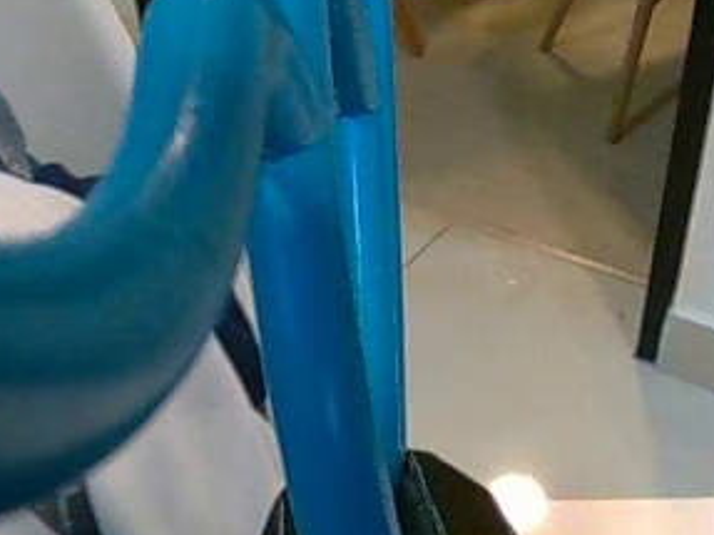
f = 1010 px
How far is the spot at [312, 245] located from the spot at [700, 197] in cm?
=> 102.5 centimeters
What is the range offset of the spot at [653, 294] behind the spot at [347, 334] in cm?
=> 104.9 centimeters
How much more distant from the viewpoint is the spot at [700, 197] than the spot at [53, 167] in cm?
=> 67.3 centimeters
